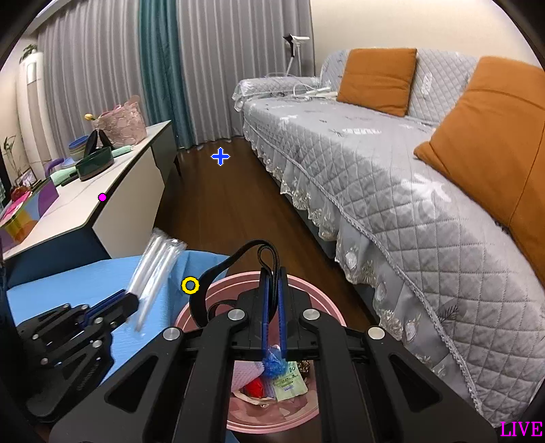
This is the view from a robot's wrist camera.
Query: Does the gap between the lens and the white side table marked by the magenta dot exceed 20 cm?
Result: Yes.
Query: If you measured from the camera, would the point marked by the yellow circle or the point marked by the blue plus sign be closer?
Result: point marked by the yellow circle
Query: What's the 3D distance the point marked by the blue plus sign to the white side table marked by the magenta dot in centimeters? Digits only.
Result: 140.0
